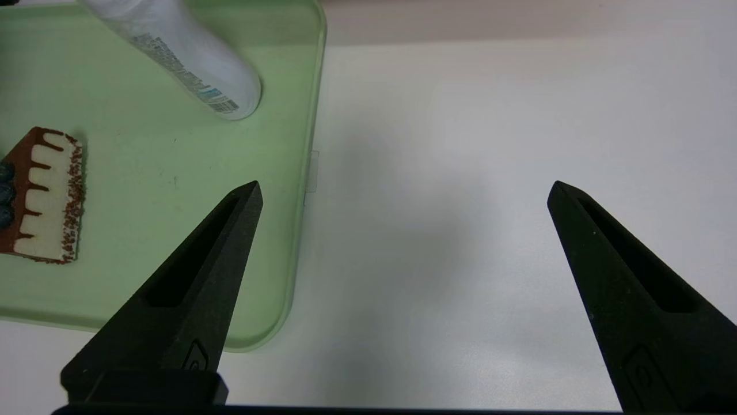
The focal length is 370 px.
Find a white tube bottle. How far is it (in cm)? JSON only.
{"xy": [154, 23], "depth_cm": 18.5}
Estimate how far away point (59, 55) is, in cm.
33.2
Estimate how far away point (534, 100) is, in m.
0.249
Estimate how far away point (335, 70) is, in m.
0.281
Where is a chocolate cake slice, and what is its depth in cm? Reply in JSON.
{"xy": [42, 192], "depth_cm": 26.3}
